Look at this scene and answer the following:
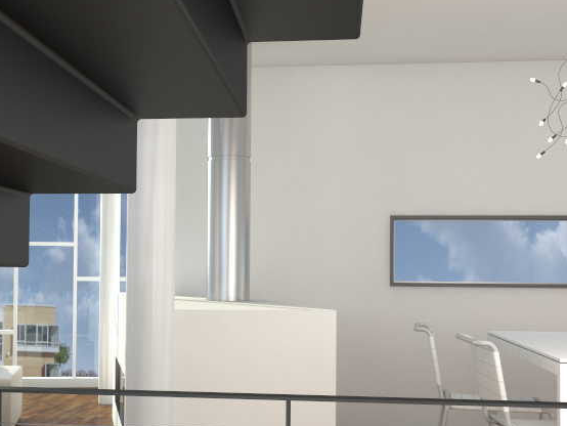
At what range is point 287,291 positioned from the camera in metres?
5.31

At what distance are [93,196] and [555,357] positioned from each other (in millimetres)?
5431

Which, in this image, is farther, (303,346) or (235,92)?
(303,346)

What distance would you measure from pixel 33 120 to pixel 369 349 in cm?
414

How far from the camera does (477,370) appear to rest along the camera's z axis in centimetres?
339

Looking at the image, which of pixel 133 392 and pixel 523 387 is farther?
pixel 523 387

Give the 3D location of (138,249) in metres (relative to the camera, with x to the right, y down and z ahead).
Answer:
(-0.43, 0.11, 2.68)

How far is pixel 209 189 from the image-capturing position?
455 centimetres

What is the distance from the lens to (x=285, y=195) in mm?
5351

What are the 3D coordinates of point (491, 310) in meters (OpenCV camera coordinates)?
(1.17, 0.56, 5.24)

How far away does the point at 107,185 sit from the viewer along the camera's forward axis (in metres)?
1.83

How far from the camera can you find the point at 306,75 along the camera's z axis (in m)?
5.39

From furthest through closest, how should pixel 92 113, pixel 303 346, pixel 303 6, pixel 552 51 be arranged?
pixel 552 51, pixel 303 346, pixel 303 6, pixel 92 113

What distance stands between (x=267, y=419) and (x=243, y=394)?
144cm

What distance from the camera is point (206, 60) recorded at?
1467 mm

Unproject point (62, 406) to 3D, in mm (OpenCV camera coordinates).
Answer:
(-1604, 1405, 6458)

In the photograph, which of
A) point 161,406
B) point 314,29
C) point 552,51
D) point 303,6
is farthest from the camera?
point 552,51

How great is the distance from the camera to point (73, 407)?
642 centimetres

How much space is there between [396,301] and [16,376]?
7.83 feet

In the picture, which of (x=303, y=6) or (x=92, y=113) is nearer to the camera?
(x=92, y=113)

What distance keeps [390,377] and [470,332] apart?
20.4 inches

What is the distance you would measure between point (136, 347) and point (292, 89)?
2.99 meters

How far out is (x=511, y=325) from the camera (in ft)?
17.1
